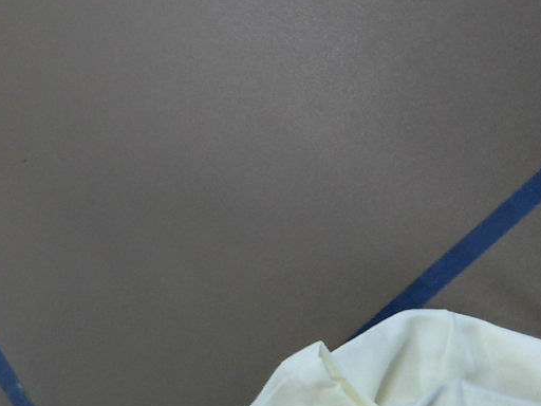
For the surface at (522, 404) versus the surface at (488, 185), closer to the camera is the surface at (522, 404).
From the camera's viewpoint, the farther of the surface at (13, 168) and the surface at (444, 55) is the surface at (13, 168).
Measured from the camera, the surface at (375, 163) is 8.7 inches away.
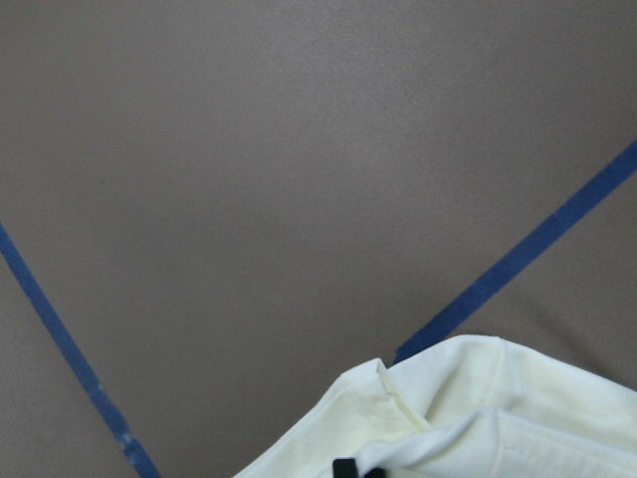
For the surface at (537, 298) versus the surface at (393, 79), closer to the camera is the surface at (537, 298).
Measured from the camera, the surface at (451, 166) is 8.8 inches away.
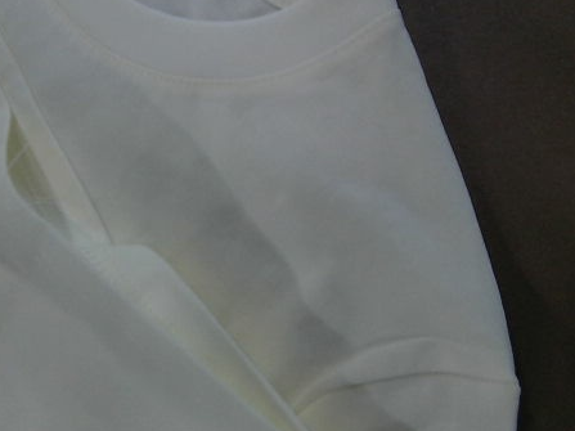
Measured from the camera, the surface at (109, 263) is 8.3 inches away.
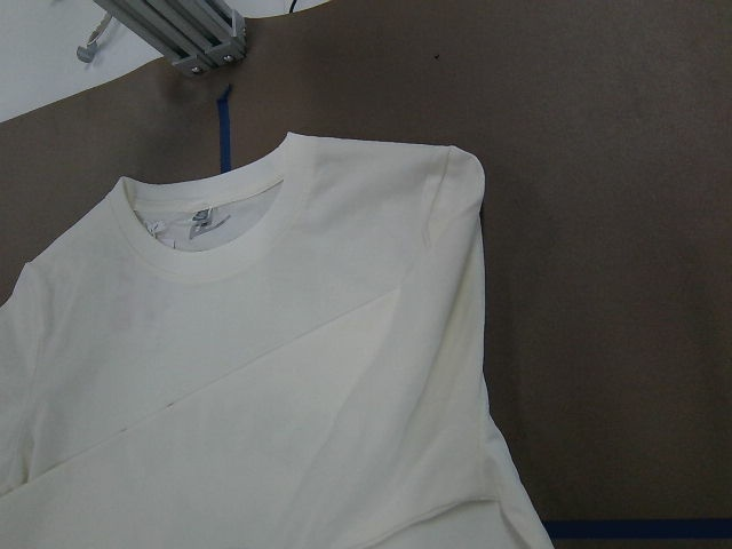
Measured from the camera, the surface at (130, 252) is 18.2 inches away.
